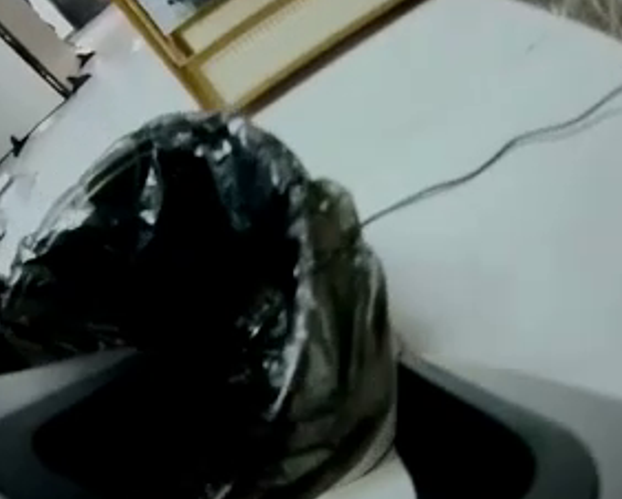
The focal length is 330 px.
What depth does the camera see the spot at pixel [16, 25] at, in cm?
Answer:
119.7 centimeters
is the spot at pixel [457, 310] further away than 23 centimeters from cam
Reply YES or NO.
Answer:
YES
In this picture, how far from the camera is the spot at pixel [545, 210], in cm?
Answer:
37.5 centimeters
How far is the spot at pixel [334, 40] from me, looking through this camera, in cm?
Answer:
62.2 centimeters
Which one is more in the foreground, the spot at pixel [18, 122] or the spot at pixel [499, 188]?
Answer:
the spot at pixel [499, 188]
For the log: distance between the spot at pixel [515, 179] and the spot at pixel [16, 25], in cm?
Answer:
238.5 centimeters
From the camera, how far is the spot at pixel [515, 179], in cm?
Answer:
40.6 centimeters
